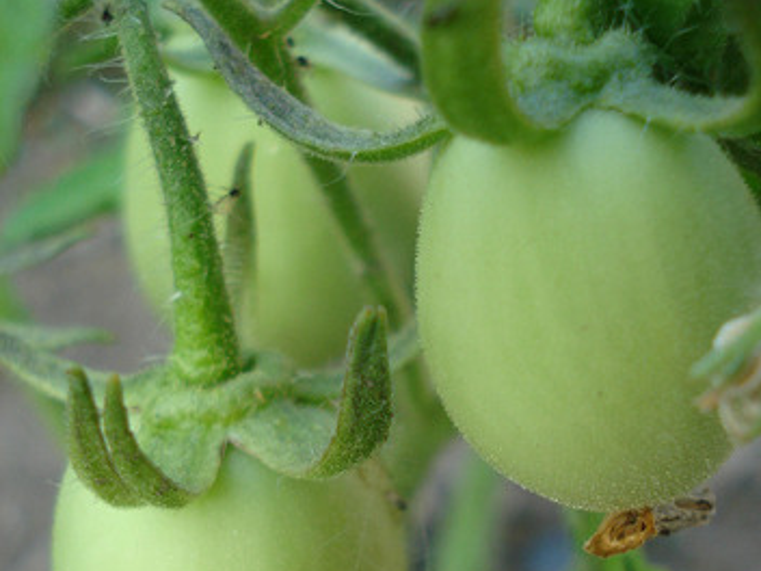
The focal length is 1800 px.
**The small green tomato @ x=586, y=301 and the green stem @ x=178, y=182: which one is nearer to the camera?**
small green tomato

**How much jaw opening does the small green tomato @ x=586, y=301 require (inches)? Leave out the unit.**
1.4

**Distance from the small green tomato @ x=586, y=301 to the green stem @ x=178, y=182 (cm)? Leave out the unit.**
5.2

